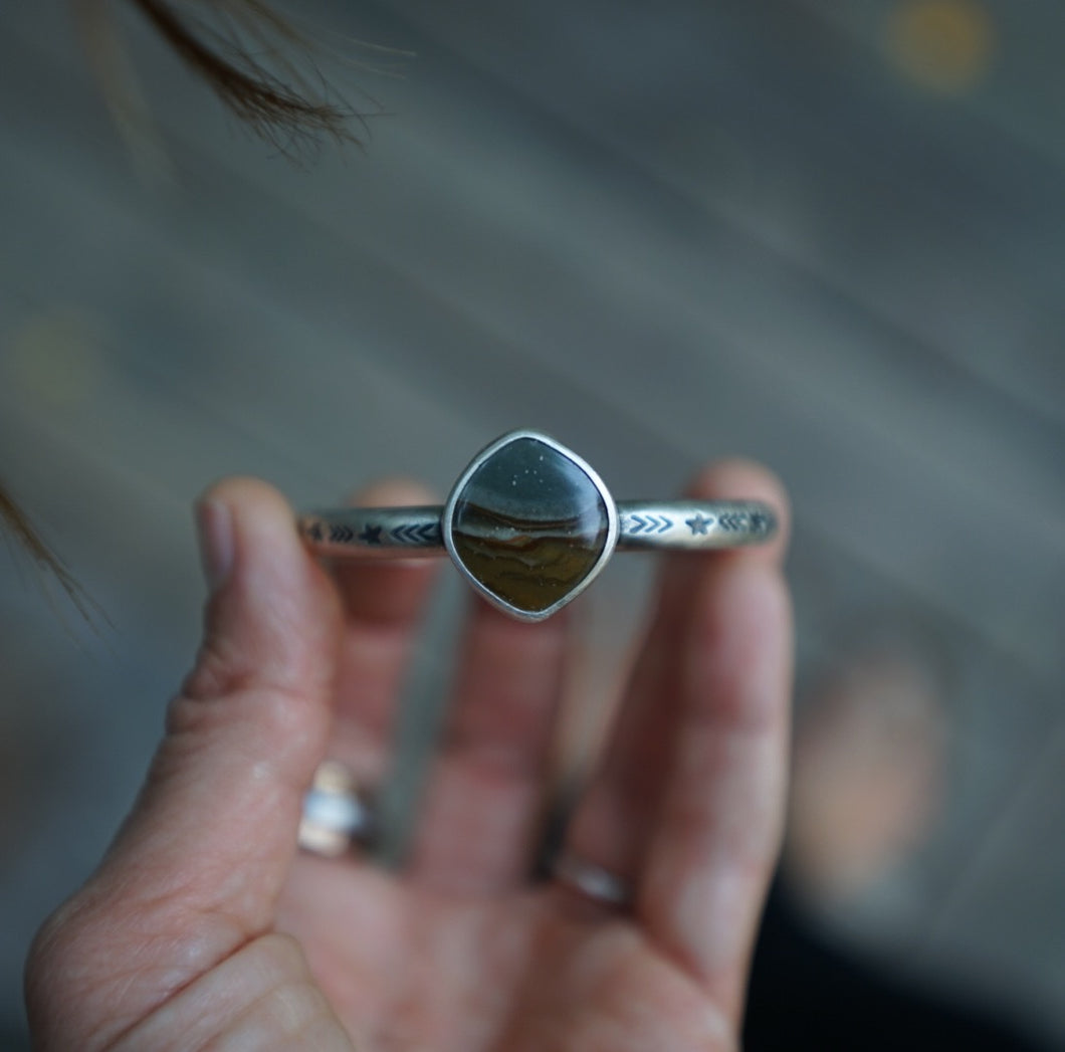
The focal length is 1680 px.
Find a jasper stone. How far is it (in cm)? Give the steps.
Pixel: (529, 523)
Edges: (522, 437), (536, 613)
Size in the image = √((536 - 522)² + (613 - 437)²) = 177 px
Actual size ≈ 2.1 cm
Depth = focal length · actual size / size in the image = 1680 · 2.1 / 177 = 19.9 cm
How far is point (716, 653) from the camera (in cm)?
23.6
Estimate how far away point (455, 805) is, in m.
0.262
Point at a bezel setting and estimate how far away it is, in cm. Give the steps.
Pixel: (515, 483)
Edges: (498, 439), (556, 611)
Size in the image = √((556 - 498)² + (611 - 439)²) = 182 px
Actual size ≈ 2.2 cm
Depth = focal length · actual size / size in the image = 1680 · 2.2 / 182 = 20.3 cm
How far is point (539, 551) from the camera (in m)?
0.203
